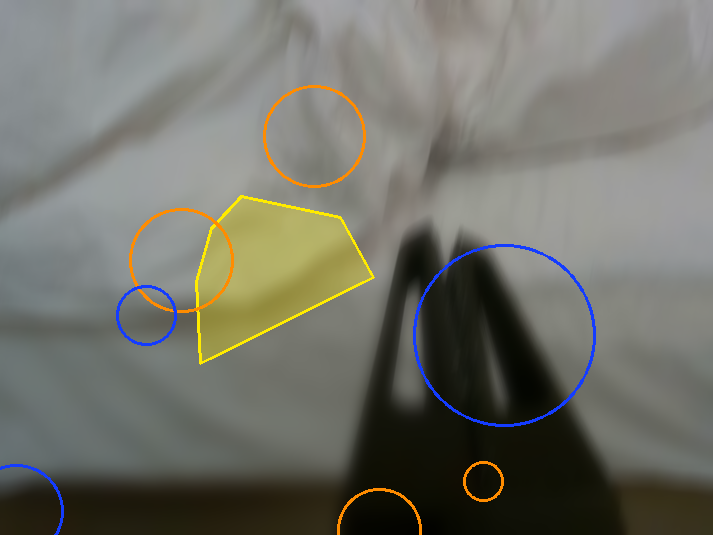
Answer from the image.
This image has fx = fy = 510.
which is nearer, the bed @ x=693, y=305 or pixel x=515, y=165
the bed @ x=693, y=305
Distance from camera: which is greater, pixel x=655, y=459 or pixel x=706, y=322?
pixel x=655, y=459
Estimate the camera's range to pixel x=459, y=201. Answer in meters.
about 0.411 m
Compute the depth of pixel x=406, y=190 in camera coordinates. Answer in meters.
about 0.392 m
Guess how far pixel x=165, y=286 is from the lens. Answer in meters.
about 0.372 m
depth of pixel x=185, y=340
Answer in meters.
about 0.420 m
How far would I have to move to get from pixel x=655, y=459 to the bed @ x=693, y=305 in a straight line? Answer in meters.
about 0.162 m
